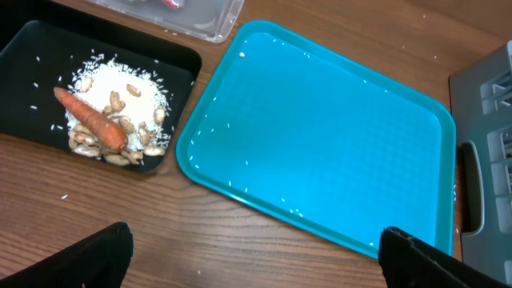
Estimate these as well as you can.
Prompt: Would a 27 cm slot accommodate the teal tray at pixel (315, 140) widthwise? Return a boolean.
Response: false

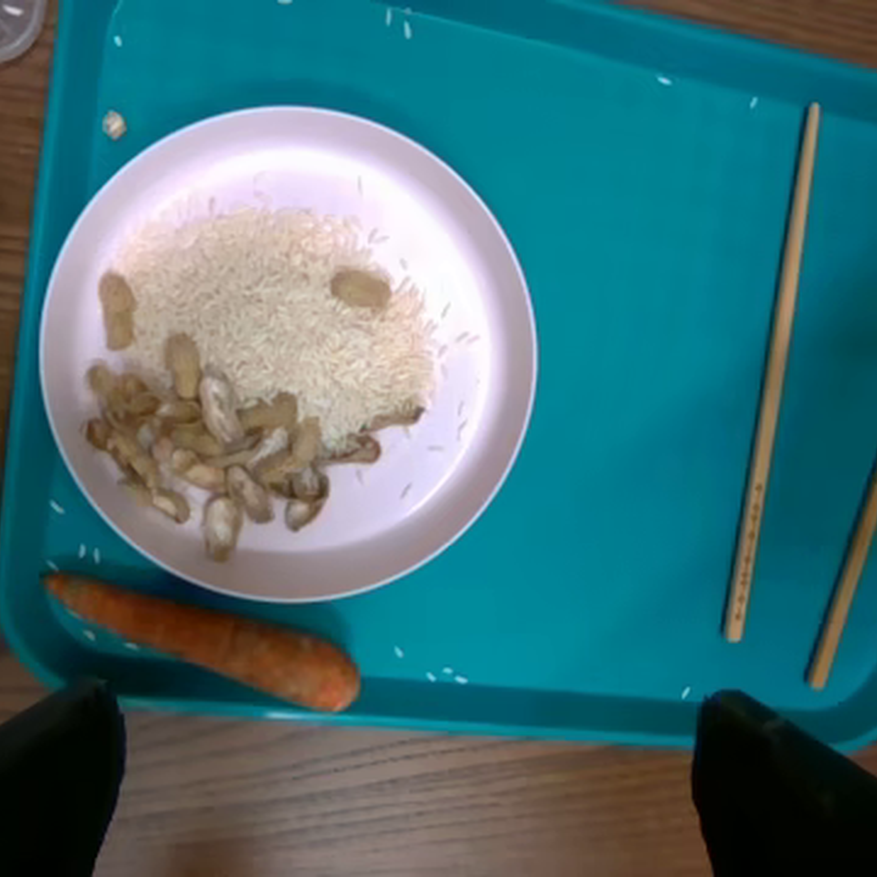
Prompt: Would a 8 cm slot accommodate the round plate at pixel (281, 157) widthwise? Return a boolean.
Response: false

